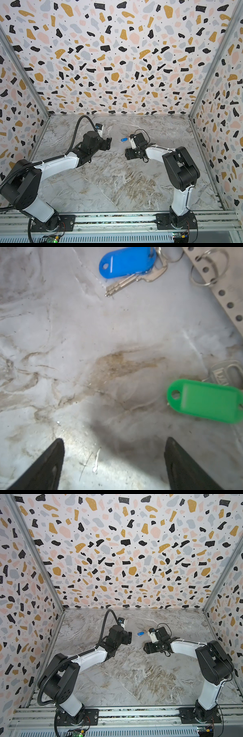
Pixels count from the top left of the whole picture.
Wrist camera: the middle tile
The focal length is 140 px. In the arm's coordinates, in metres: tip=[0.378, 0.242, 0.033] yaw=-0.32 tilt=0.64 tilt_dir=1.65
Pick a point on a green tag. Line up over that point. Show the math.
Green tag: at (207, 400)
Spot straight below the gripper: (118, 436)
Offset right in the image: about 0.063 m
Offset up in the image: about 0.028 m
Image right, in the arm's axes = (cos(yaw), sin(yaw)) = (cos(-0.32), sin(-0.32)) = (0.949, -0.315)
Image up, in the arm's axes = (-sin(yaw), cos(yaw)) = (0.315, 0.949)
Move = offset right * image right + offset up * image up = 0.063 * (0.949, -0.315) + 0.028 * (0.315, 0.949) = (0.069, 0.007) m
Target = tip + move = (0.378, 0.242) + (0.069, 0.007) = (0.447, 0.249) m
Distance to move = sqrt(0.069^2 + 0.007^2) = 0.069 m
Lined up already (within 0.02 m)? 0.069 >= 0.02, so no
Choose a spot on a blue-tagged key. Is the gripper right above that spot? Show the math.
Blue-tagged key: at (133, 280)
Spot straight below the gripper: (118, 436)
Offset right in the image: about 0.015 m
Offset up in the image: about 0.121 m
Image right, in the arm's axes = (cos(yaw), sin(yaw)) = (cos(-0.32), sin(-0.32)) = (0.949, -0.315)
Image up, in the arm's axes = (-sin(yaw), cos(yaw)) = (0.315, 0.949)
Move = offset right * image right + offset up * image up = 0.015 * (0.949, -0.315) + 0.121 * (0.315, 0.949) = (0.052, 0.110) m
Target = tip + move = (0.378, 0.242) + (0.052, 0.110) = (0.430, 0.352) m
Distance to move = sqrt(0.052^2 + 0.110^2) = 0.122 m
Lined up (within 0.02 m)? 0.122 >= 0.02, so no
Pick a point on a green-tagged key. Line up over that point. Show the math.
Green-tagged key: at (226, 373)
Spot straight below the gripper: (118, 436)
Offset right in the image: about 0.078 m
Offset up in the image: about 0.046 m
Image right, in the arm's axes = (cos(yaw), sin(yaw)) = (cos(-0.32), sin(-0.32)) = (0.949, -0.315)
Image up, in the arm's axes = (-sin(yaw), cos(yaw)) = (0.315, 0.949)
Move = offset right * image right + offset up * image up = 0.078 * (0.949, -0.315) + 0.046 * (0.315, 0.949) = (0.089, 0.019) m
Target = tip + move = (0.378, 0.242) + (0.089, 0.019) = (0.467, 0.261) m
Distance to move = sqrt(0.089^2 + 0.019^2) = 0.091 m
Lined up already (within 0.02 m)? 0.091 >= 0.02, so no
